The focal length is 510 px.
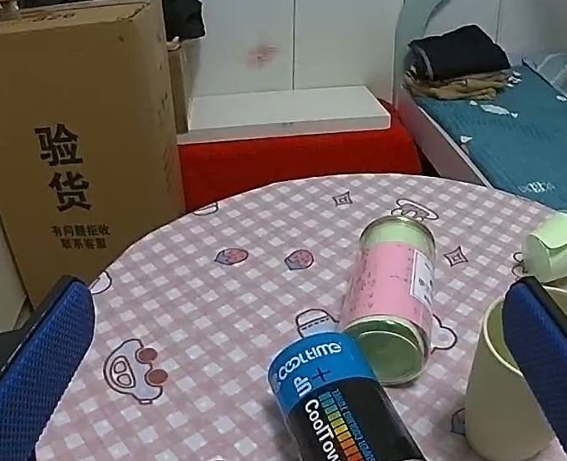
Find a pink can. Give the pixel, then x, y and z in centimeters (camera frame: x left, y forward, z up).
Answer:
(391, 298), at (-7.5, 35.6, -4.9)

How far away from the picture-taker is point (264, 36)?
171.5cm

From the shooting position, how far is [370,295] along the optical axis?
364 mm

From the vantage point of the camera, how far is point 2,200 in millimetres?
1172

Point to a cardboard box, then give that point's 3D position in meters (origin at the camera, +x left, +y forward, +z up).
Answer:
(80,129), at (0.459, 1.076, 0.213)

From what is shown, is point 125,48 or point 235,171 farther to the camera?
point 235,171

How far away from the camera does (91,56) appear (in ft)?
3.212

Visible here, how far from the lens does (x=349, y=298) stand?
0.383 meters

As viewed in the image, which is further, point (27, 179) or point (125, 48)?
point (27, 179)

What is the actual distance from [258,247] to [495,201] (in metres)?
0.284

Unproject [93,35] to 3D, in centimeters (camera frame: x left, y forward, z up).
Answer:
(39.7, 95.0, 38.8)

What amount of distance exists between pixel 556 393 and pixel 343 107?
1.654 m

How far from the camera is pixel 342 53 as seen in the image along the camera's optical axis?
1780 mm

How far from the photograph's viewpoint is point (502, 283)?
0.457 m

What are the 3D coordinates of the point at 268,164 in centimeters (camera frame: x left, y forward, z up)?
(4.5, 154.3, 20.0)

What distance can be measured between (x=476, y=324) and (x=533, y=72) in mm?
1763

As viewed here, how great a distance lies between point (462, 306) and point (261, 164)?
1.156 metres

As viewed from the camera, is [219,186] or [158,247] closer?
[158,247]

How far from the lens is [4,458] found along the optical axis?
7.3 cm
